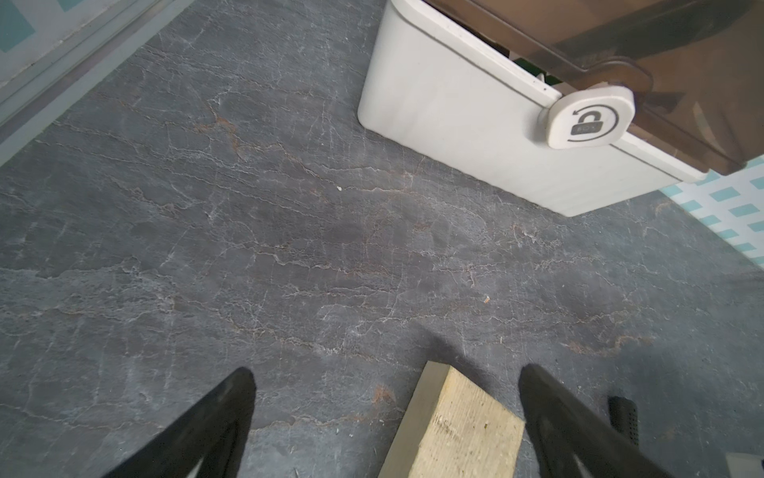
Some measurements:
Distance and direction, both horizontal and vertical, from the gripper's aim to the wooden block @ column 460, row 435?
Right by 0.055 m / down by 0.125 m
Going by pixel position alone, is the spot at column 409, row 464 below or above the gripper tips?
Below
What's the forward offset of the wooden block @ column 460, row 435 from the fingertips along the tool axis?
0.049 m
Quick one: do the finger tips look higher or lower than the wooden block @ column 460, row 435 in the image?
Higher
